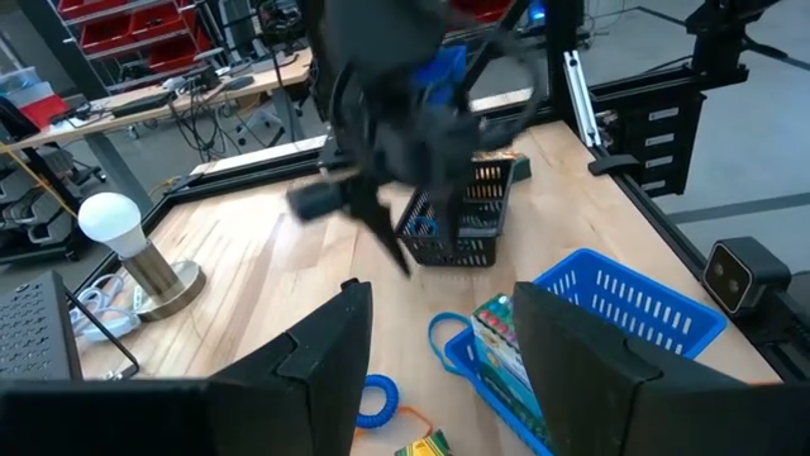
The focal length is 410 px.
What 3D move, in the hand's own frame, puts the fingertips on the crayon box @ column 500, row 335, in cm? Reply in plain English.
In the end effector's own frame, reaching the crayon box @ column 500, row 335 takes a move of 4.4 cm right, 8.4 cm down and 11.0 cm forward.
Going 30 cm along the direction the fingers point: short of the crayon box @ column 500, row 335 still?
No
